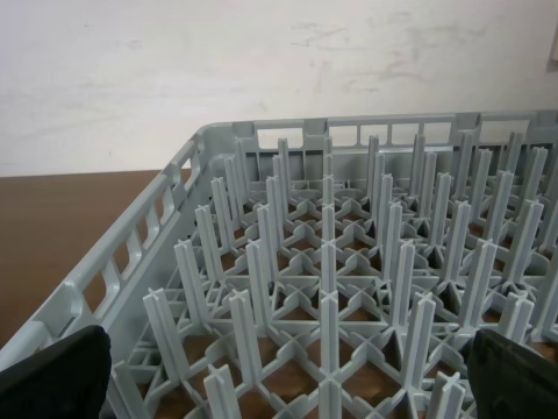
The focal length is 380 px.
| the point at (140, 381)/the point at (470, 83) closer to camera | the point at (140, 381) |
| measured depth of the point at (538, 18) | 0.512 meters |
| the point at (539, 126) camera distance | 0.457 meters |
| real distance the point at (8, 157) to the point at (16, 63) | 0.165 meters |
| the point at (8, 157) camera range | 0.654 meters |
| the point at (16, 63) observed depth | 0.582 meters |
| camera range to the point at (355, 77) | 0.565 meters |
